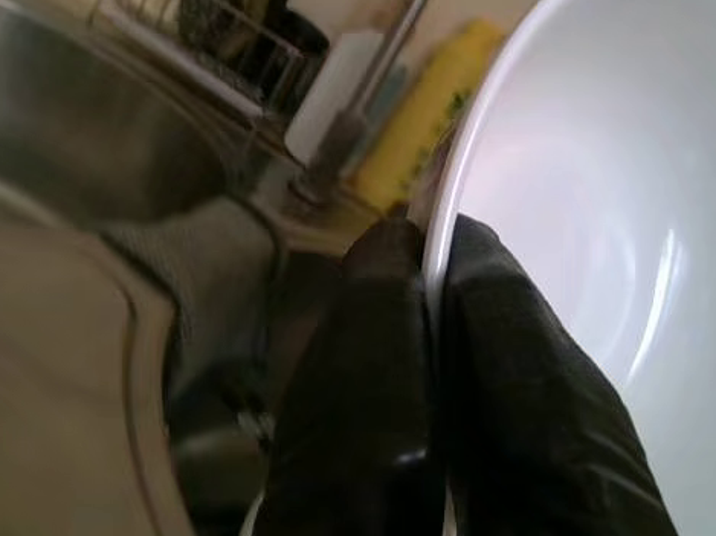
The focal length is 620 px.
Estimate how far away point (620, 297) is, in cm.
15.5
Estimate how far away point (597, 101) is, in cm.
13.8
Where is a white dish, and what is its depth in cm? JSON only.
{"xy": [657, 139], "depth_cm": 14.6}
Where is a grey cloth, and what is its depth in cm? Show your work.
Pixel: (216, 257)
Opposite edges: (181, 215), (239, 358)
Span in the image = sqrt((239 - 181)^2 + (358 - 215)^2) = 154 px
Physical span ≈ 8.7 cm
Distance from the camera = focal length * physical span / span in the image = 620 * 8.7 / 154 = 35.0 cm
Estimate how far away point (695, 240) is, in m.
0.155
